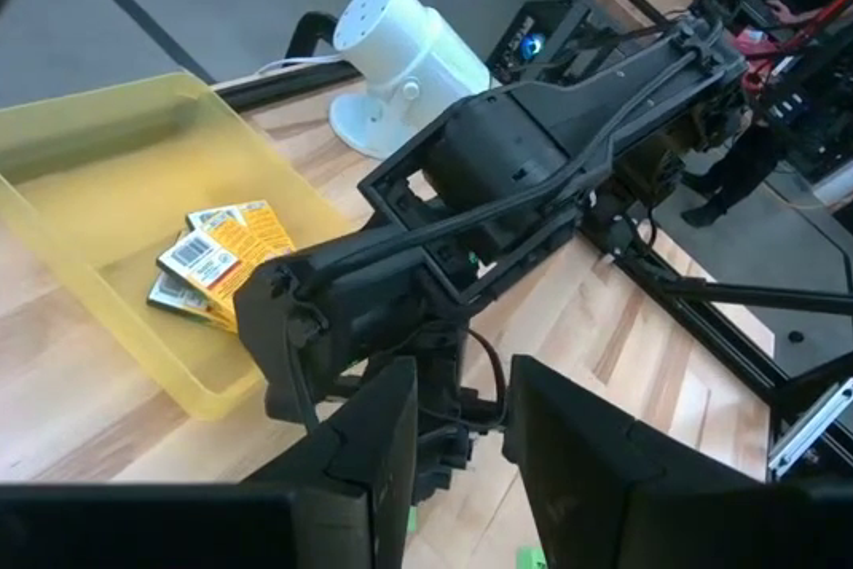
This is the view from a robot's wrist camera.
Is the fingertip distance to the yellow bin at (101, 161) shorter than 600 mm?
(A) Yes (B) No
(A) Yes
